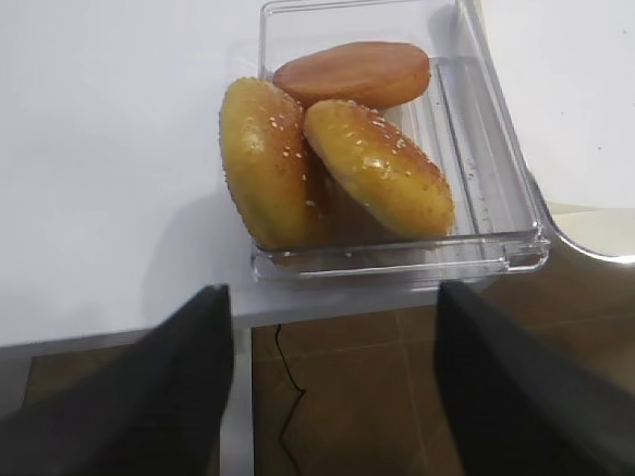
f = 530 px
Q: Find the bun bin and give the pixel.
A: (500, 177)
